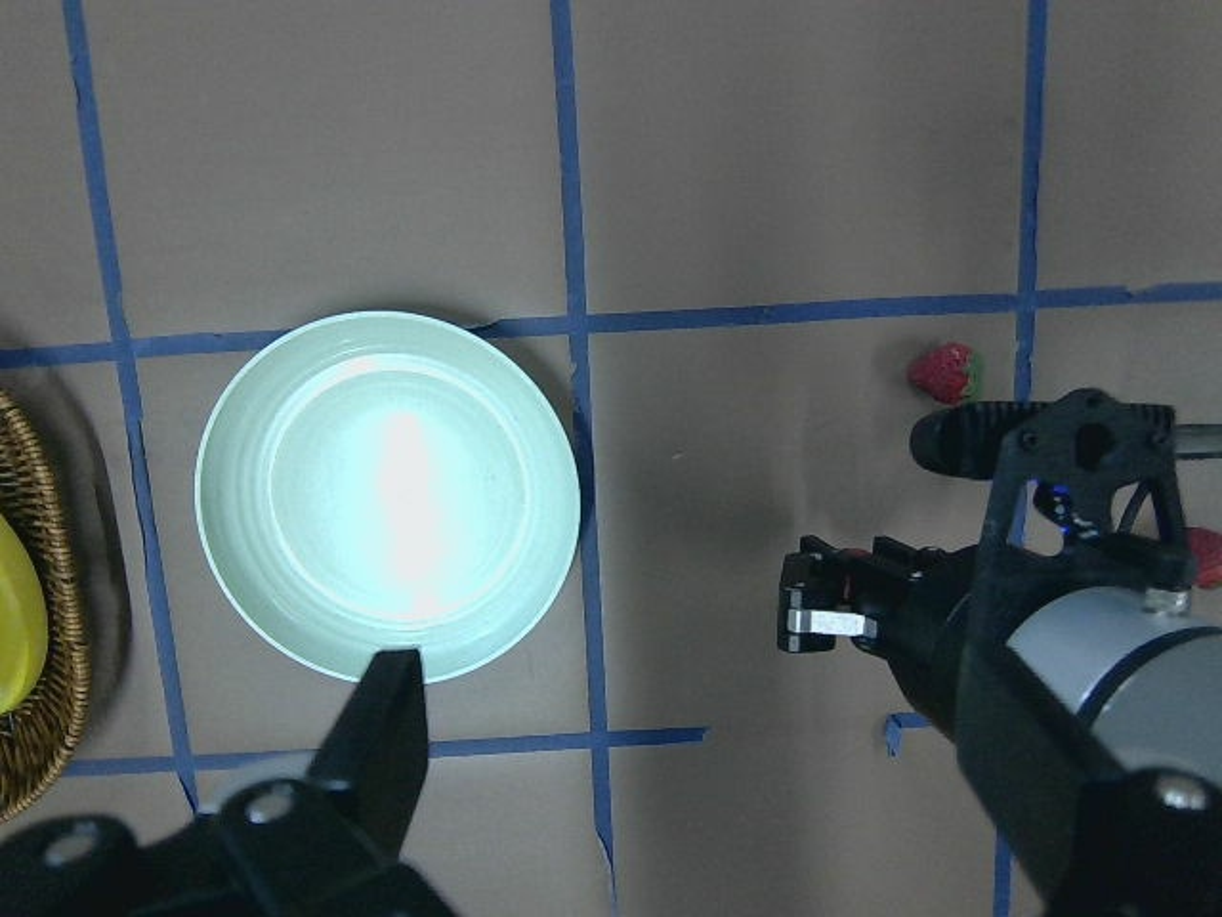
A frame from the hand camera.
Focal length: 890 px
Is the strawberry at pixel (948,371)'s width under 0.8 inches? Reply YES or NO.
=> NO.
distance camera the basket
I need it in inches.
=> 18.8 inches.
